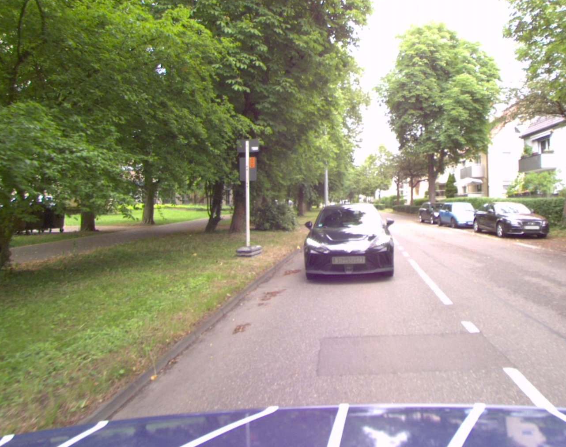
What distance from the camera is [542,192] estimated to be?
78.5 ft

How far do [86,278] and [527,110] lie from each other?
16.1 metres

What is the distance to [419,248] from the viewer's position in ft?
43.0

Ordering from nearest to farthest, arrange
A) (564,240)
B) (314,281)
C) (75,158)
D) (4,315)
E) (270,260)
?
(75,158) → (4,315) → (314,281) → (270,260) → (564,240)

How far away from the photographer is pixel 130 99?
25.0ft

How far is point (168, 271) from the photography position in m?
9.53

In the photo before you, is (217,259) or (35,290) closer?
(35,290)

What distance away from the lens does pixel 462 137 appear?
27.8 meters

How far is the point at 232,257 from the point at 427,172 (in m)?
29.6

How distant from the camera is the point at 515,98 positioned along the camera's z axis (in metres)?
15.2

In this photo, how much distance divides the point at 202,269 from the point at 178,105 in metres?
3.65

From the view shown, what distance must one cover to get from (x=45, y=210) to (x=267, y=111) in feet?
20.0

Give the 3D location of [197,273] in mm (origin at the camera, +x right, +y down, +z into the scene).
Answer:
(-1748, 1069, 9159)

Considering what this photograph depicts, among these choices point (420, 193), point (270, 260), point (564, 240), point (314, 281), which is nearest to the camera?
point (314, 281)

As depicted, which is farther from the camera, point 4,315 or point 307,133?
point 307,133

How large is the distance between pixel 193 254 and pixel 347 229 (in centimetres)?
516

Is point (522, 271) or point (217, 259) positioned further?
point (217, 259)

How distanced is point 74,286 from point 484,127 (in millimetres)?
30343

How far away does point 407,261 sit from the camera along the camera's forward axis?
10.6 meters

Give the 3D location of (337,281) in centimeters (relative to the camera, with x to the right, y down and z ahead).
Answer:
(122, 124, 857)

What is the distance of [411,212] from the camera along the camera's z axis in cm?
4324

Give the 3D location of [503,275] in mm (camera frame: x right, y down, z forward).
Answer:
(4754, 1129, 8047)

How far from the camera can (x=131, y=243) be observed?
15418 mm
